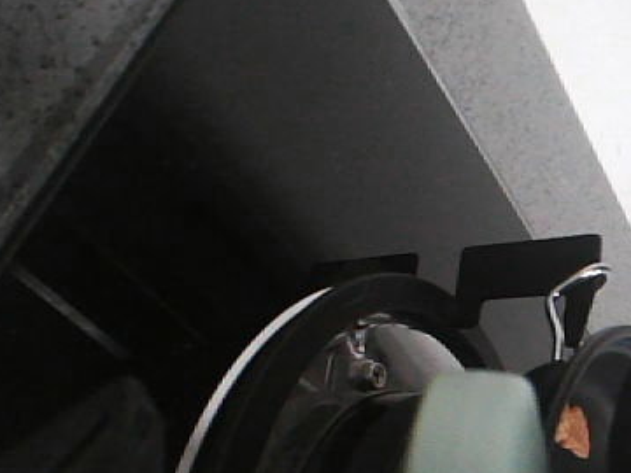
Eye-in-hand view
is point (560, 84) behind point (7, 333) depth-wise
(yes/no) yes
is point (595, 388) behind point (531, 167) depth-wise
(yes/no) no
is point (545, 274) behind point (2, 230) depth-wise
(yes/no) yes
